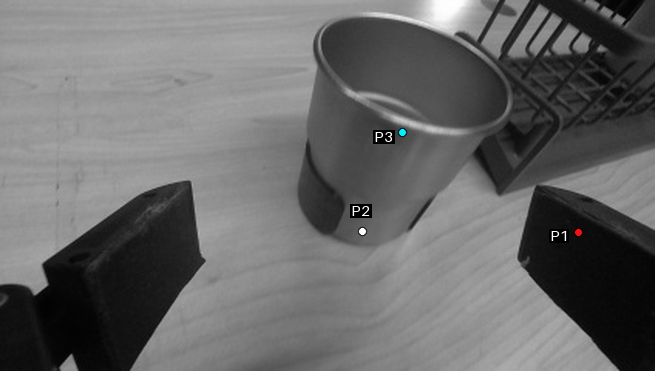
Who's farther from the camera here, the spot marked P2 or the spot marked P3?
The spot marked P2
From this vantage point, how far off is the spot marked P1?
7.0 cm
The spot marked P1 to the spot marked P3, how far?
5.4 cm
